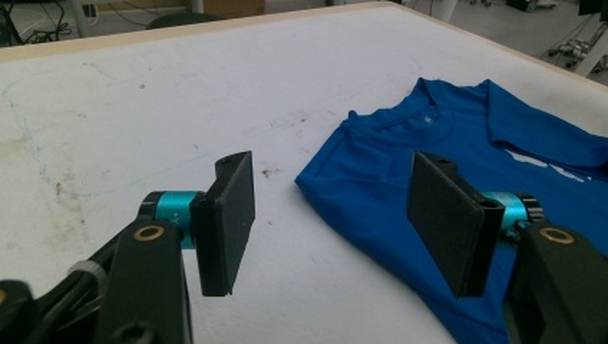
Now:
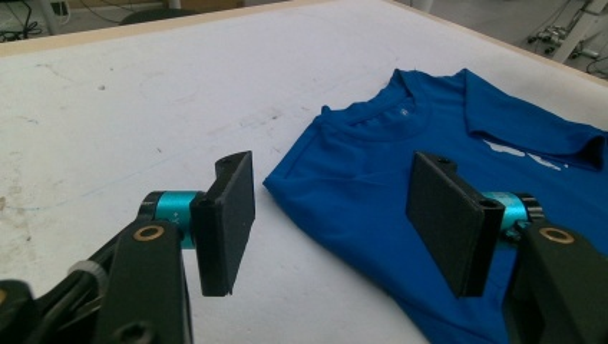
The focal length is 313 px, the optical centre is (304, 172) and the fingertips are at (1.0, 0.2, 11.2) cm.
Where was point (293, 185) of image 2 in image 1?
[322, 184]
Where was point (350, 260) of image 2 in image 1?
[377, 256]
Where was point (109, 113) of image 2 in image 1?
[149, 111]
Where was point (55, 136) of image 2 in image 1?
[101, 130]
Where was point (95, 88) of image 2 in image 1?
[136, 86]
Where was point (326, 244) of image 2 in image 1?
[353, 241]
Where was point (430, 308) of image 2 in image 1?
[454, 304]
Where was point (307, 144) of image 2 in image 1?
[335, 146]
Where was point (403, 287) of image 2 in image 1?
[428, 283]
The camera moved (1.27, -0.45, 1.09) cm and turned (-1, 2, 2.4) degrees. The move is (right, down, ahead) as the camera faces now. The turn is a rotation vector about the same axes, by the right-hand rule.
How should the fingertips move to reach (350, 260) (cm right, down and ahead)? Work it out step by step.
Match in image 1: (377, 256)
Lens distortion: small
Without the rotation = (377, 256) rotated by (1, -2, -2.4) degrees = (369, 247)
Shift in x = 369 − 350 = 19 px
Pixels from centre = 369 − 304 = 65 px
Depth = (focal length × move right − pixels from centre × move ahead) / shift = (313 × 1.27 − 65 × 1.09) / 19 = (397.51 − 70.85) / 19 = 326.66 / 19 = 17.2 cm
Right of the camera = (x − centre x) × depth / focal length = (350 − 304) × 17.2 / 313 = 2.5 cm
Down from the camera = (y − centre y) × depth / focal length = (260 − 172) × 17.2 / 313 = 4.8 cm
From the fingertips = (right, down, depth) − fingertips = (2.5, 4.8, 17.2) − (1.0, 0.2, 11.2) = (1.5, 4.6, 6.0) cm
Between the fingers? no
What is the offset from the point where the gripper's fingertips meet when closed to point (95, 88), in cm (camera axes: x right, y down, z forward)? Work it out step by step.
Match in image 1: (136, 86)
Lens distortion: small
Without the rotation = (136, 86) rotated by (1, -2, -2.4) degrees = (117, 86)
Shift in x = 117 − 95 = 22 px
Pixels from centre = 117 − 304 = -187 px
Depth = (focal length × move right − pixels from centre × move ahead) / shift = (313 × 1.27 − (-187) × 1.09) / 22 = (397.51 − (-203.83)) / 22 = 601.34 / 22 = 27.3 cm
Right of the camera ≈ -18.4 cm
Down from the camera ≈ -7.4 cm
From the fingertips = (right, down, depth) − fingertips = (-18.4, -7.4, 27.3) − (1.0, 0.2, 11.2) = (-19.4, -7.6, 16.1) cm
Between the fingers? no
